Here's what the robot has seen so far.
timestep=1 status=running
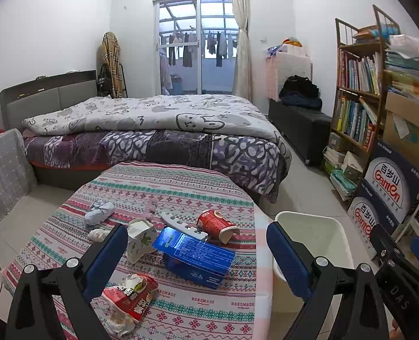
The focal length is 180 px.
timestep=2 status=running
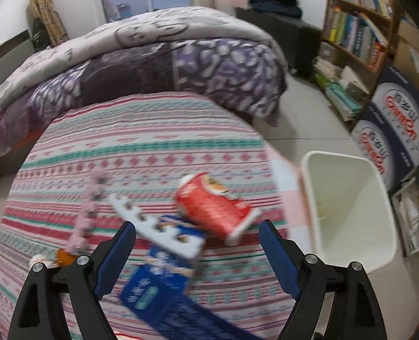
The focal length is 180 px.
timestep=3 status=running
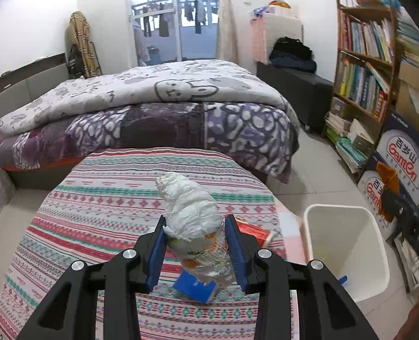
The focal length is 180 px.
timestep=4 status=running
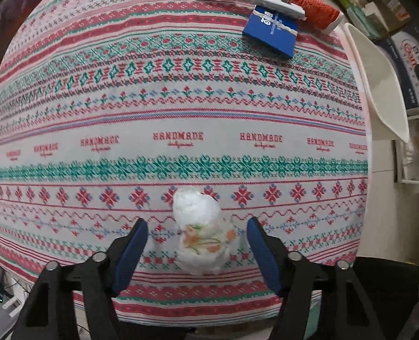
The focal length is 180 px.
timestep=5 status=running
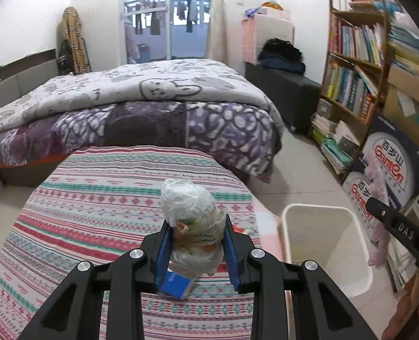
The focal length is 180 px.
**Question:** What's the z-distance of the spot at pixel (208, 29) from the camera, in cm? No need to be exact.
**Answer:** ~181 cm

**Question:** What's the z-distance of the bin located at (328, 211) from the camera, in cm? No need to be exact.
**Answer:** ~36 cm

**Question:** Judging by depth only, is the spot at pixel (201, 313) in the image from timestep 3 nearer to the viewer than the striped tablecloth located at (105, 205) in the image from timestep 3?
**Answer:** Yes

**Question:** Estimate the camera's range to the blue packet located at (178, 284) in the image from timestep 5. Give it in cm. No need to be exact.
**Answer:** ~21 cm

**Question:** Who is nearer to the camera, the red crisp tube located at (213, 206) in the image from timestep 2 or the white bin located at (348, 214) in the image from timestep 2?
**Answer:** The red crisp tube

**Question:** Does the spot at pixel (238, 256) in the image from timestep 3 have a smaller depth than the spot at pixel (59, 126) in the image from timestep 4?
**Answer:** Yes

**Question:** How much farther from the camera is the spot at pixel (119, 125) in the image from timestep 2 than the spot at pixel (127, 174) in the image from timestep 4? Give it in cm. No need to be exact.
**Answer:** 18 cm

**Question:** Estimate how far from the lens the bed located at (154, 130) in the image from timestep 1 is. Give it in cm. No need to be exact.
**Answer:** ~78 cm

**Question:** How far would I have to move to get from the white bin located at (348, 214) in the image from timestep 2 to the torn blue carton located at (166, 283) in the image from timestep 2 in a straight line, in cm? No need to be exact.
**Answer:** ~46 cm

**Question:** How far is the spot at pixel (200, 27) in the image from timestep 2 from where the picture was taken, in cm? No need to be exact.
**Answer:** ~37 cm

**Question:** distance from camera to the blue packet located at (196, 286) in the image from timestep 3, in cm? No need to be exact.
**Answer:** ~21 cm

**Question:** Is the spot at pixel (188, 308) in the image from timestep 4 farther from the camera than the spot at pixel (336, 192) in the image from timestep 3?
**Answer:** No

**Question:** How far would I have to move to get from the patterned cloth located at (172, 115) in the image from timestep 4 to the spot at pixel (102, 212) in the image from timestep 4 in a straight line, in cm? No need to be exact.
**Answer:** ~10 cm

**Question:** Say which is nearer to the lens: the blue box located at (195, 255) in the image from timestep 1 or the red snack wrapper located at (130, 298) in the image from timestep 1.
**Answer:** The red snack wrapper

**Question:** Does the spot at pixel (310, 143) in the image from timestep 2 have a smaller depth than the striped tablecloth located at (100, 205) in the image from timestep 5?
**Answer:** No

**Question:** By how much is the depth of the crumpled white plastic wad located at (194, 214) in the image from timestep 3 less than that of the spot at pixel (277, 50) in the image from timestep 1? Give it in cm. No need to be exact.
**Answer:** 160 cm

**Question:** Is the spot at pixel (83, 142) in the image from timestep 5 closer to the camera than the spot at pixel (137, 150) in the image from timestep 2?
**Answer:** No

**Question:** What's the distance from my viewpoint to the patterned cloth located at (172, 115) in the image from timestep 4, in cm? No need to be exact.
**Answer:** ~14 cm

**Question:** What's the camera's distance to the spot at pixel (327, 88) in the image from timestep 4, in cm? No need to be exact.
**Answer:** ~16 cm

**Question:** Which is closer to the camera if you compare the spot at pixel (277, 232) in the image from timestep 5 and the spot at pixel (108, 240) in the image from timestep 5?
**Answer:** The spot at pixel (108, 240) in the image from timestep 5

